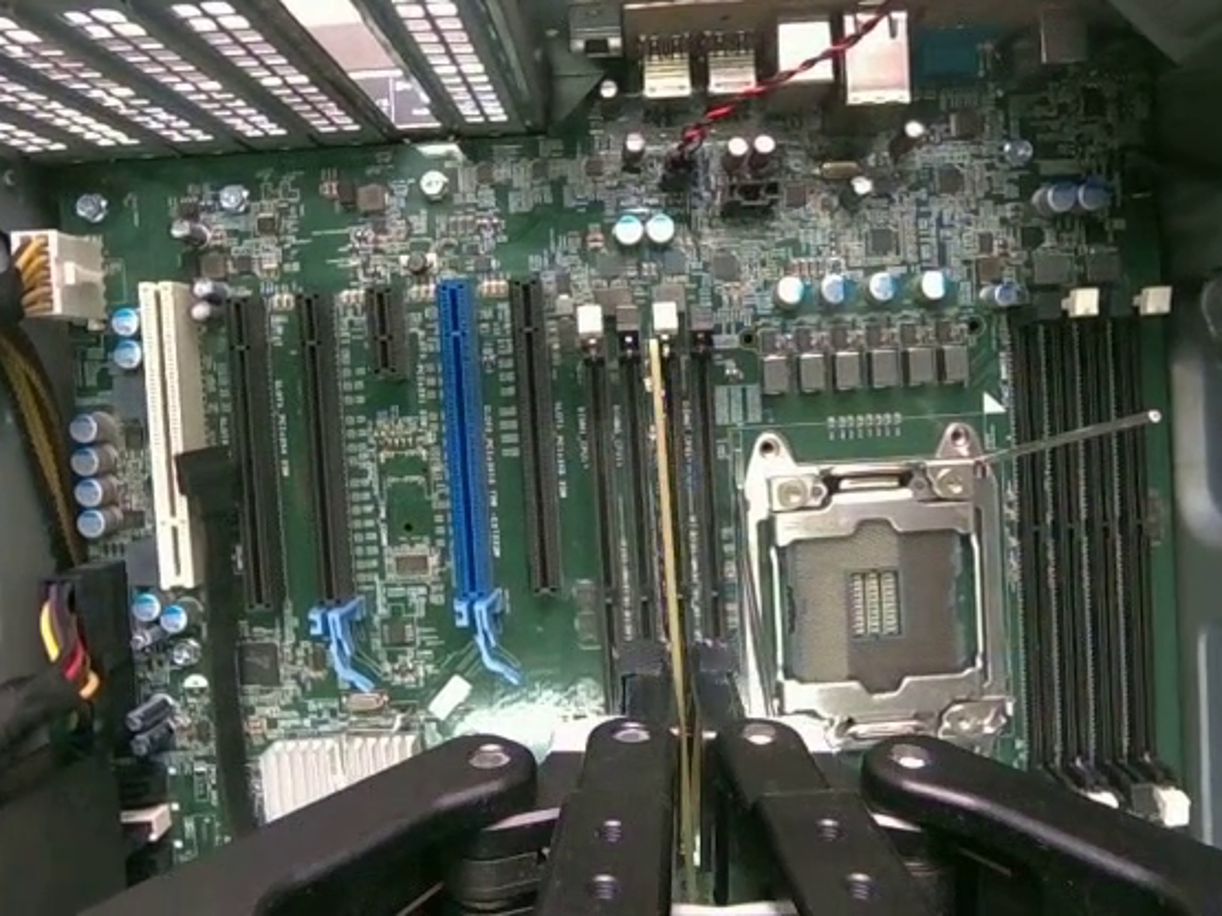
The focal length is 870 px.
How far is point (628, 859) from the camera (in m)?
0.079
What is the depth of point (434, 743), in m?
0.256
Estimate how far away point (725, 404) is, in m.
0.255
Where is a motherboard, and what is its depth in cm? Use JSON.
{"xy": [573, 399], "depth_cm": 25.5}
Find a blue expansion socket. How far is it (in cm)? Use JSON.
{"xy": [465, 419], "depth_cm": 24.5}
